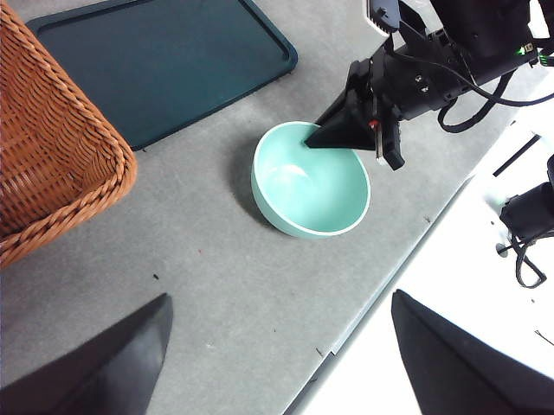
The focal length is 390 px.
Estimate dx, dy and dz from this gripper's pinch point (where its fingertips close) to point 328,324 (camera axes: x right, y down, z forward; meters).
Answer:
(0.041, 0.081, 0.249)

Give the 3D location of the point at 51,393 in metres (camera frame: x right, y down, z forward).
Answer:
(-0.043, 0.034, 0.072)

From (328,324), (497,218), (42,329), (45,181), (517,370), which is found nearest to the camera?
(517,370)

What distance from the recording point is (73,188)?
325 millimetres

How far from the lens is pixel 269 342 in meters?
0.344

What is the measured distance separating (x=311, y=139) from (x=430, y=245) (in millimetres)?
192

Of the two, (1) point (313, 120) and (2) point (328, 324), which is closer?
(2) point (328, 324)

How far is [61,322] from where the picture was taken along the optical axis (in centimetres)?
29.2

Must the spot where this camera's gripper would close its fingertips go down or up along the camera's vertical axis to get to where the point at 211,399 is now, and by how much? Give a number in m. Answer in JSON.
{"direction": "down", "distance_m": 0.120}

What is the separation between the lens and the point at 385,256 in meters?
0.432

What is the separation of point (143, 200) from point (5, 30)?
0.168 m

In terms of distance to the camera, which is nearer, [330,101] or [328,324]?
[328,324]

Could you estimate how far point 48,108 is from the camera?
31.3 cm

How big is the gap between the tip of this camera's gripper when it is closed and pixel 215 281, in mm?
236

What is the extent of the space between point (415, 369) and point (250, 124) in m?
0.366

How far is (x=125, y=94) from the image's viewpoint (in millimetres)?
387

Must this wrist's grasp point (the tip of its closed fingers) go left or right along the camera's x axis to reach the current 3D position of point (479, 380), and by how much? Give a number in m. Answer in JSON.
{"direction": "right", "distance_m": 0.036}

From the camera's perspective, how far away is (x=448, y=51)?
30.7 centimetres

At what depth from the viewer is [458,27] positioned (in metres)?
0.287

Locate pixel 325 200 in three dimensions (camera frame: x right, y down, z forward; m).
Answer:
(0.044, -0.008, 0.417)

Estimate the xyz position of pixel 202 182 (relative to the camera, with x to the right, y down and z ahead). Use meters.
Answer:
(-0.079, -0.025, 0.384)

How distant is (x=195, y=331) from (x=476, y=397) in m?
0.279

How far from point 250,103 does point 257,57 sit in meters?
0.070

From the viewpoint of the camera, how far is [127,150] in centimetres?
29.9

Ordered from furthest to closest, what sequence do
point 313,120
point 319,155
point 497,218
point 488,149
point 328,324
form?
point 488,149 > point 497,218 > point 313,120 > point 319,155 > point 328,324

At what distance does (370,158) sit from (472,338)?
412 mm

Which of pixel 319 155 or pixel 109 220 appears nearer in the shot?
pixel 109 220
